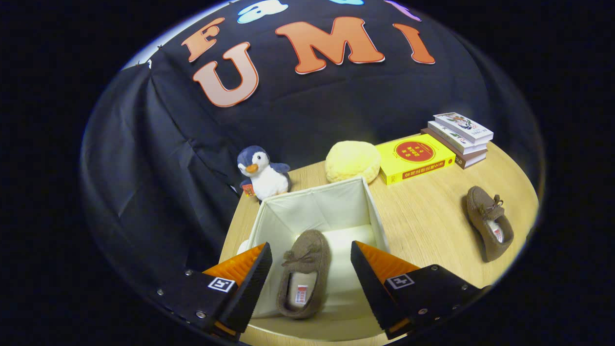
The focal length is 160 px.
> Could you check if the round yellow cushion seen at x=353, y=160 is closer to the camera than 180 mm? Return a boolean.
False
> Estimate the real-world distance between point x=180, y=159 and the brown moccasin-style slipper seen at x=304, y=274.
803 mm
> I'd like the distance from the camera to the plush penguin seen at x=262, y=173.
474 mm
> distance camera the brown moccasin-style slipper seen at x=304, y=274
253 mm
